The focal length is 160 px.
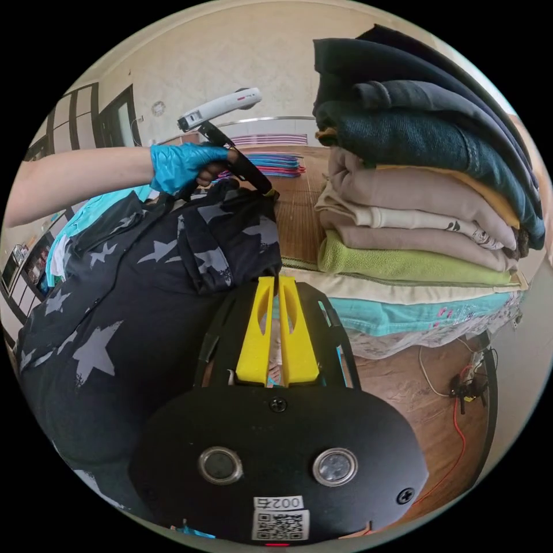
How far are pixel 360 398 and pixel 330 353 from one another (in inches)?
0.99

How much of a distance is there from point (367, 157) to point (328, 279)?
5.74 inches

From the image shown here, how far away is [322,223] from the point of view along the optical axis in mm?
222

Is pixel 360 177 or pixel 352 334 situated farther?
pixel 352 334

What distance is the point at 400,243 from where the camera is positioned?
0.16 metres

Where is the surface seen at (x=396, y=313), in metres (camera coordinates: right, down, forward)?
(0.180, 0.052, 0.203)

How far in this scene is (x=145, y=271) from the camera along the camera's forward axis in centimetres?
18.3

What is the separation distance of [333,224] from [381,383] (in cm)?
73.4

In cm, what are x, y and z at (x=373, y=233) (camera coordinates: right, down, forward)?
(10.9, -5.2, 16.1)

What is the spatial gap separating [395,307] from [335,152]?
0.24 m

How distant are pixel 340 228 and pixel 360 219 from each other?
2.6cm

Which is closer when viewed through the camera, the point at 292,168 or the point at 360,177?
the point at 360,177

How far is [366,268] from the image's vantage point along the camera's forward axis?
0.18 m

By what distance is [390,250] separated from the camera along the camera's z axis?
0.17 metres

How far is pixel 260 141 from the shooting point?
57.20 inches

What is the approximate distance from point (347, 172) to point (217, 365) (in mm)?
278

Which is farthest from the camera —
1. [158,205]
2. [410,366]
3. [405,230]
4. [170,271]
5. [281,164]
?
[410,366]

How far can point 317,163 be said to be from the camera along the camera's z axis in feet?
2.28

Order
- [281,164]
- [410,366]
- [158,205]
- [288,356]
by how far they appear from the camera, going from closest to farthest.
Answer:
[288,356], [158,205], [281,164], [410,366]

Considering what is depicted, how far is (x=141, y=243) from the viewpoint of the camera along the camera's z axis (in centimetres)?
21.9

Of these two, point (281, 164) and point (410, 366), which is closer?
point (281, 164)

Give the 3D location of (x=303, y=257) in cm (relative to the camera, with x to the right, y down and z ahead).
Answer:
(3.5, -3.1, 22.1)

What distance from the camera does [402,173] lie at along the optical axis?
0.348 ft
